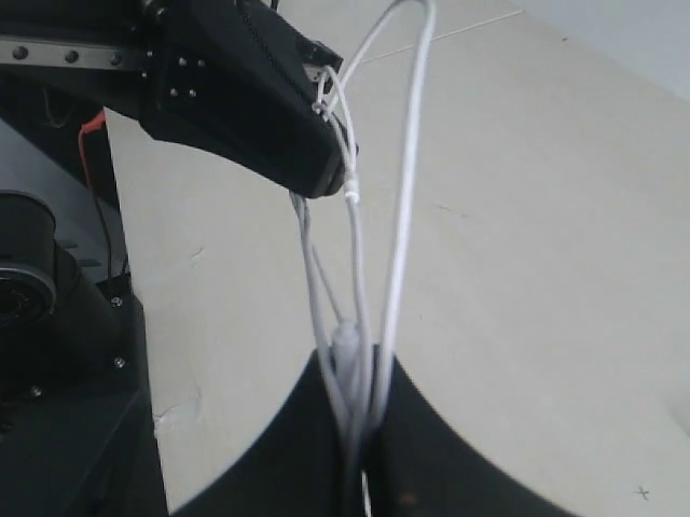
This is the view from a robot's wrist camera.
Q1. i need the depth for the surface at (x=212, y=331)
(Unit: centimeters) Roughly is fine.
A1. around 53 cm

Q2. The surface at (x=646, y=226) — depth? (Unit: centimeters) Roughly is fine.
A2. around 55 cm

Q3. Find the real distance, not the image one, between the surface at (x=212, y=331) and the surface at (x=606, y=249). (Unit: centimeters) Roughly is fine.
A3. around 40 cm

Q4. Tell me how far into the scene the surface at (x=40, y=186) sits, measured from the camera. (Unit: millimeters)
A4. around 1298 mm

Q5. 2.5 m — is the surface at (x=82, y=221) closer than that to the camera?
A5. yes

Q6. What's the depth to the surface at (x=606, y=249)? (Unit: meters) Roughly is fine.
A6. around 0.54 m

